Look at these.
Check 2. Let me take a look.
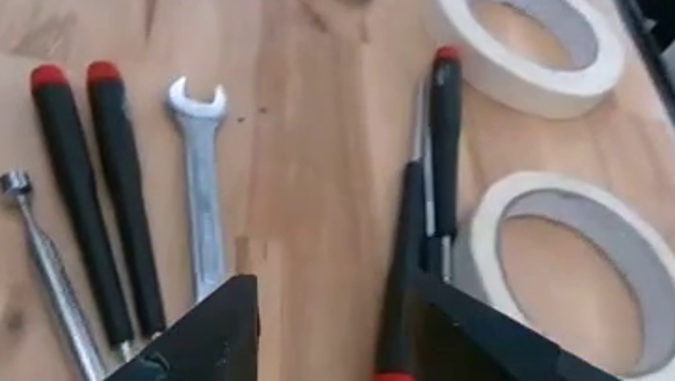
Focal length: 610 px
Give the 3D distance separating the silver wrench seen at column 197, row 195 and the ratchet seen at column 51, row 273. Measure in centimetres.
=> 5.8 cm
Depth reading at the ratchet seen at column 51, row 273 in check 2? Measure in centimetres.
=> 18.3 cm
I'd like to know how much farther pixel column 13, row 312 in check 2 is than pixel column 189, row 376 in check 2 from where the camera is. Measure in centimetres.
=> 10.8 cm
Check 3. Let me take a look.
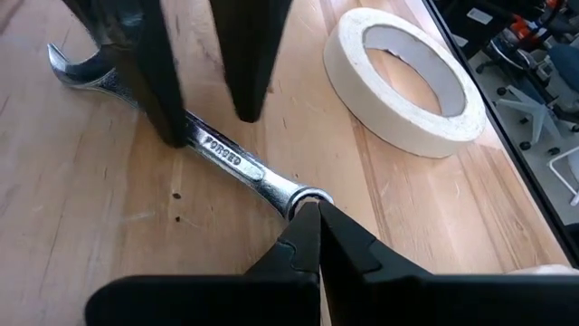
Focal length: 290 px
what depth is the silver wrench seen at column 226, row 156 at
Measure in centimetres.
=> 10.8 cm
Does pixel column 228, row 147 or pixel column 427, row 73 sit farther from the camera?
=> Pixel column 427, row 73
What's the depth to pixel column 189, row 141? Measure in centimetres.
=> 10.6 cm
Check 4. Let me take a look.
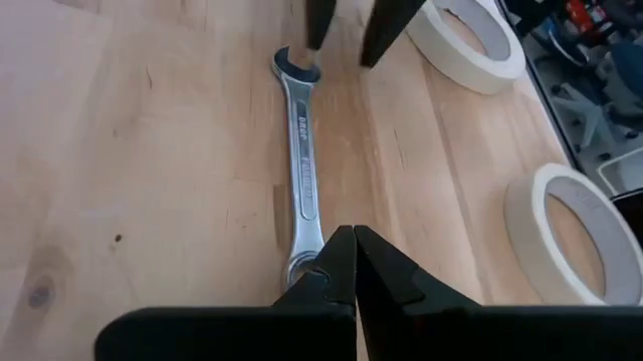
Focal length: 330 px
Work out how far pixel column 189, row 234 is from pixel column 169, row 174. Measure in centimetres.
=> 2.4 cm
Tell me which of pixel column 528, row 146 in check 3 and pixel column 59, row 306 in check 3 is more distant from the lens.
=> Pixel column 528, row 146 in check 3
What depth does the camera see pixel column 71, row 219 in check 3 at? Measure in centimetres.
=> 8.6 cm
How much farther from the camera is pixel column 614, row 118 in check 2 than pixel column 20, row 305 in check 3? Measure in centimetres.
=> 27.3 cm
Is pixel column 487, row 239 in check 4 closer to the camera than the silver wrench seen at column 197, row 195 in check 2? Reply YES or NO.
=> YES
